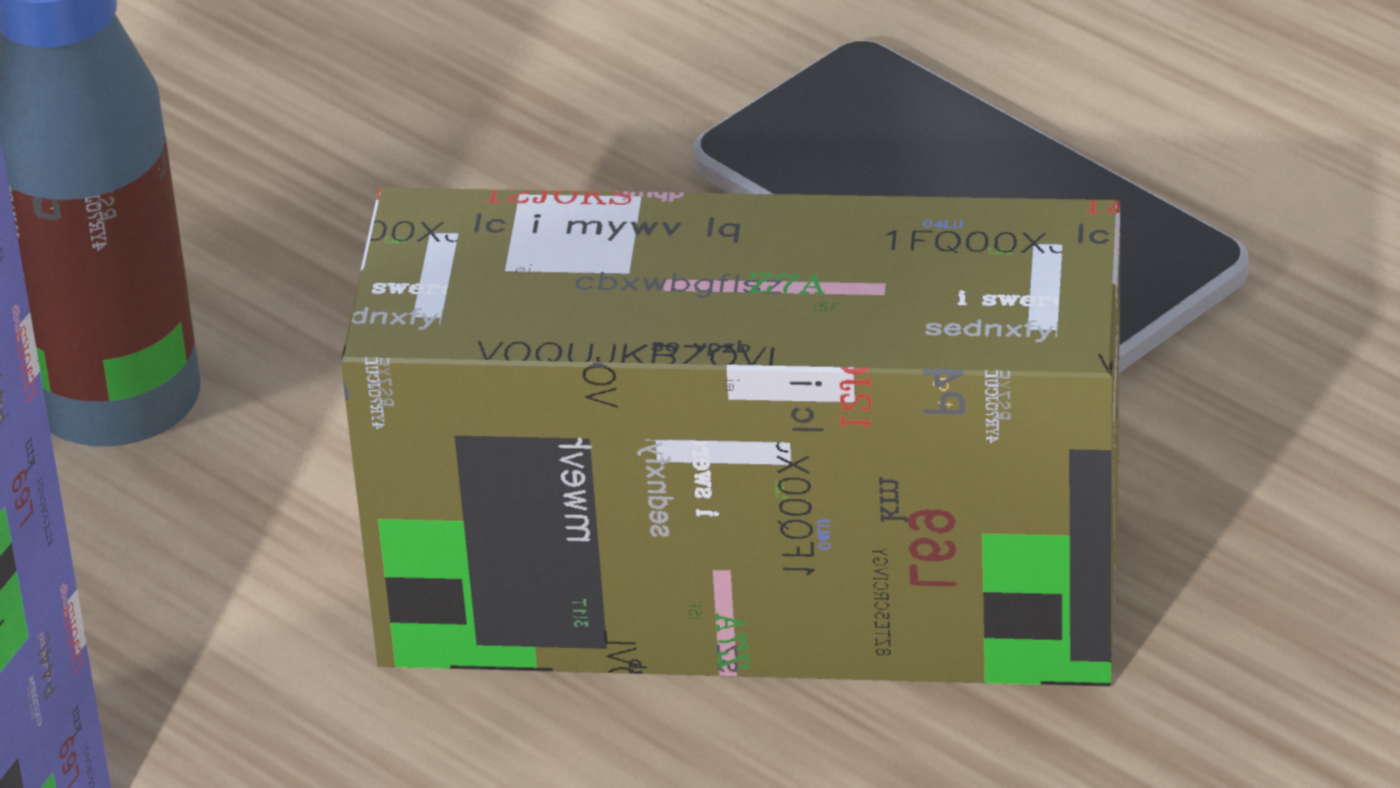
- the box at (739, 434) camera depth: 118.8 cm
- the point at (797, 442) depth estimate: 118.8 cm
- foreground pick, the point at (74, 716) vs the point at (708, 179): the point at (74, 716)
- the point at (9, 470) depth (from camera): 112.4 cm
